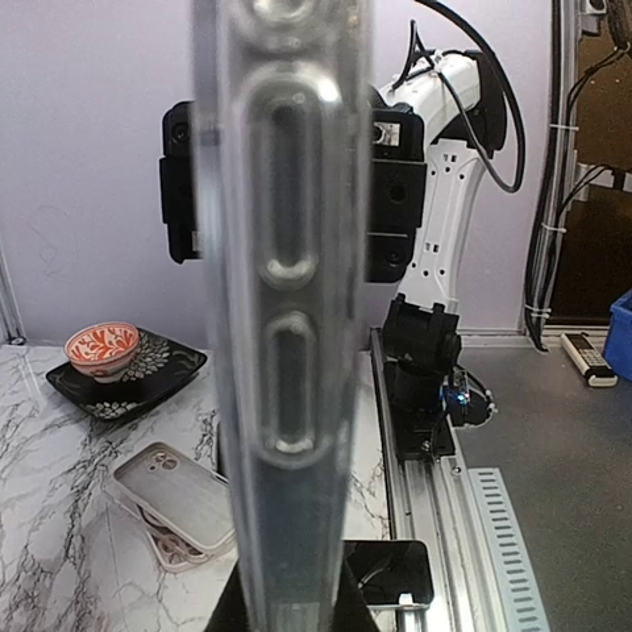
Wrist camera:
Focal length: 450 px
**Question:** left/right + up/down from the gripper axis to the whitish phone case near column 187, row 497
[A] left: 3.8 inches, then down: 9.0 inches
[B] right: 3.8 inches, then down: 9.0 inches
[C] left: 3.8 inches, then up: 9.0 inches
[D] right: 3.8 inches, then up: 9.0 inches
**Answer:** [A] left: 3.8 inches, then down: 9.0 inches

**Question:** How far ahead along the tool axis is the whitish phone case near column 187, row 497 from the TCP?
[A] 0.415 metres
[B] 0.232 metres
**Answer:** [B] 0.232 metres

